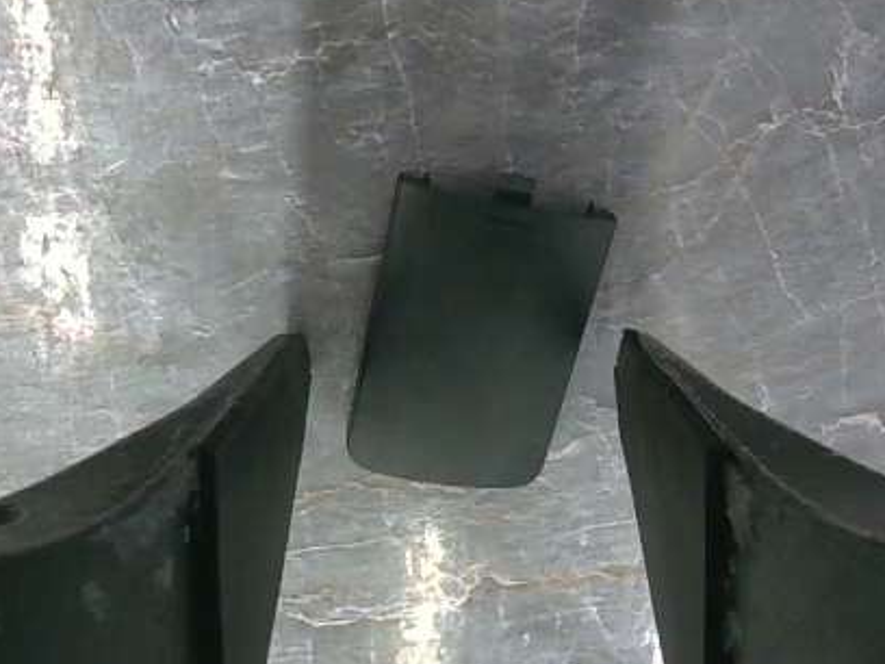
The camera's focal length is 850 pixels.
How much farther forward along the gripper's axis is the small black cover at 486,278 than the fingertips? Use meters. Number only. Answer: 0.008
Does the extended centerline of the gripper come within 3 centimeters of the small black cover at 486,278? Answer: yes
